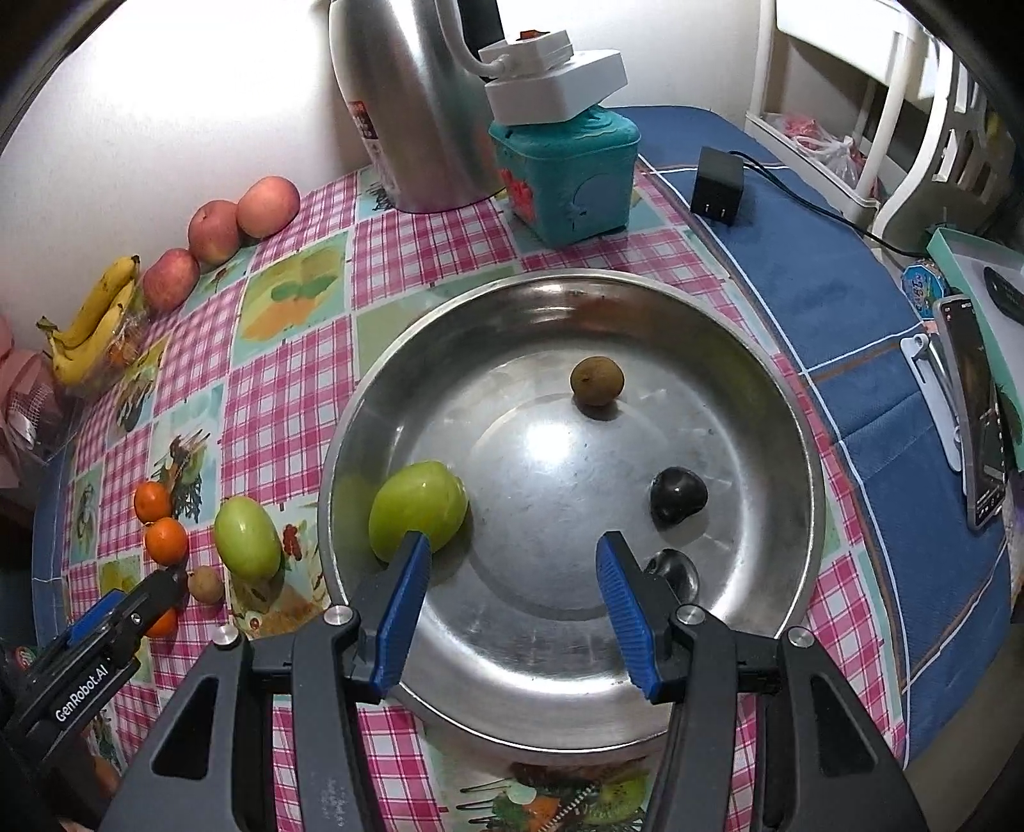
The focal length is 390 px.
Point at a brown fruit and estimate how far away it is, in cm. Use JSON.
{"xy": [597, 381], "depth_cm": 18.1}
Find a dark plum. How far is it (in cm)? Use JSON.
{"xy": [677, 495], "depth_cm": 15.6}
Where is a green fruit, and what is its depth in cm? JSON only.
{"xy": [418, 511], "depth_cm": 15.9}
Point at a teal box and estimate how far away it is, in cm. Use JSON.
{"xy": [567, 176], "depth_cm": 18.7}
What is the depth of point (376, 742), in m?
0.148
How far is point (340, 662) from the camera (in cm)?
6.1
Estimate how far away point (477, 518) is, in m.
0.187
